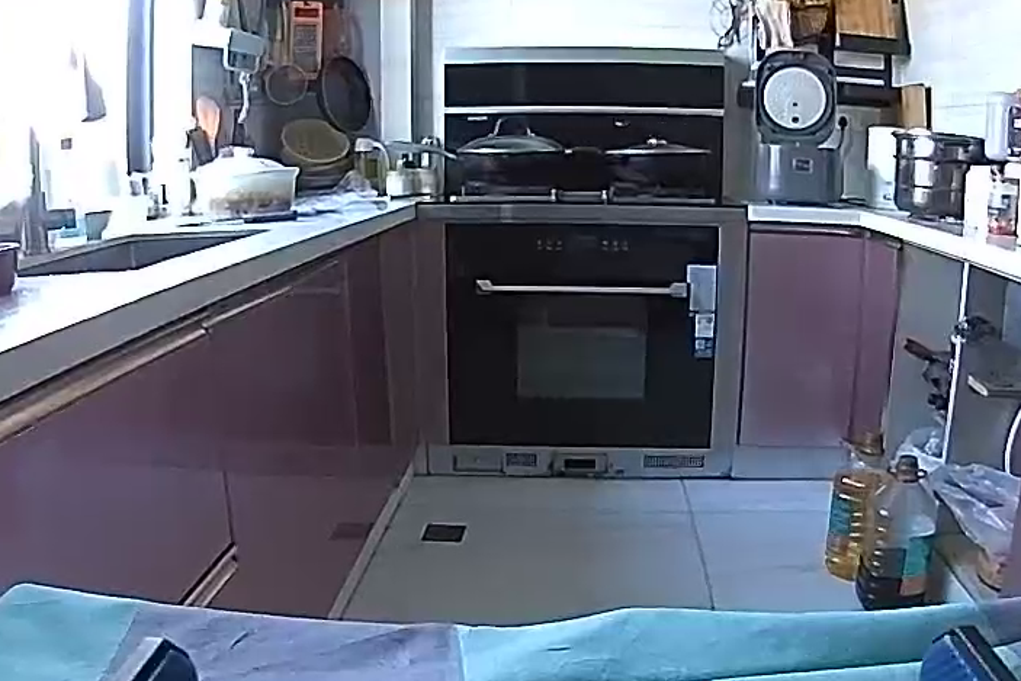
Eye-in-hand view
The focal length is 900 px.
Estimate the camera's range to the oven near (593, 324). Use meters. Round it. About 2.38 m.
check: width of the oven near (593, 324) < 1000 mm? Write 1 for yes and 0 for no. 1
